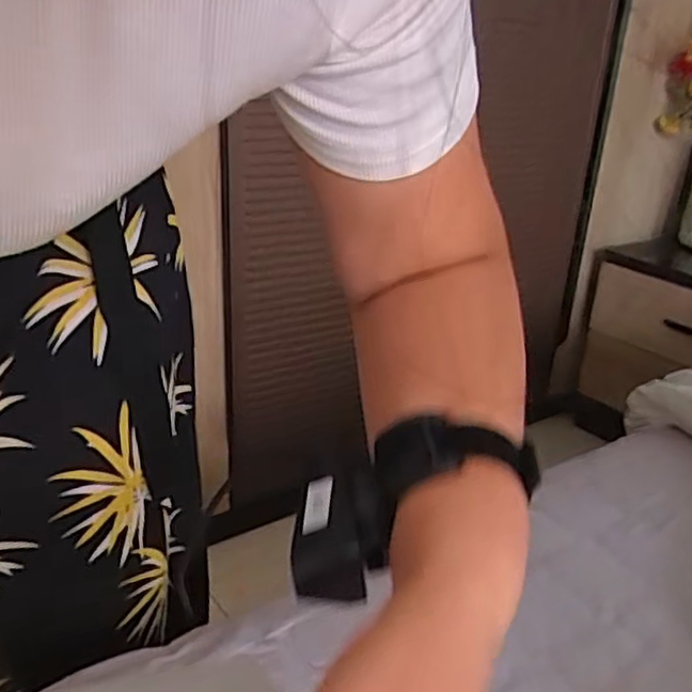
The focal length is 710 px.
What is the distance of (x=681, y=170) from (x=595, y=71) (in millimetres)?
456

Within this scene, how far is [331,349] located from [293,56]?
825mm

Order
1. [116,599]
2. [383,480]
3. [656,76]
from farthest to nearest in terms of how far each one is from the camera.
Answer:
[656,76] → [116,599] → [383,480]

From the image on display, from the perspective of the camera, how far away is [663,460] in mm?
790

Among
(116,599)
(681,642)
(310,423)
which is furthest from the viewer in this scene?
(310,423)

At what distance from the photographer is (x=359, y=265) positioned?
0.335 metres

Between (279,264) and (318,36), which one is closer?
(318,36)

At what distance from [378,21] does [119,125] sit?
0.098 meters

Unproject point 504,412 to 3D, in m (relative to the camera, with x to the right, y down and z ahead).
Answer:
(0.070, 0.029, 0.306)

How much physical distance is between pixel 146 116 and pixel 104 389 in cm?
29.1

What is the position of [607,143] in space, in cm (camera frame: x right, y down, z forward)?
(58.5, -45.2, 157.0)

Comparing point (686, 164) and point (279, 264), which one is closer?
point (279, 264)

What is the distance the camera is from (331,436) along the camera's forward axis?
105.5 centimetres

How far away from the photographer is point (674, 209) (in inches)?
67.82

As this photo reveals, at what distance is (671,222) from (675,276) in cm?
15.8

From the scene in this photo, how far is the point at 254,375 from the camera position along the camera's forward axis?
3.708ft

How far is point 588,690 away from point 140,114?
413 mm

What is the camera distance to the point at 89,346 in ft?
1.639

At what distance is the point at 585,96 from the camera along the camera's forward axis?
4.861 ft

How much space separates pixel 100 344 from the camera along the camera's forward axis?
0.500 m

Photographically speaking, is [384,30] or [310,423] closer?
[384,30]

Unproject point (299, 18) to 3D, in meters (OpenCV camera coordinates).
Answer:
(-0.015, -0.109, 0.243)

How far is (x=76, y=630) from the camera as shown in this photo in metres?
0.516
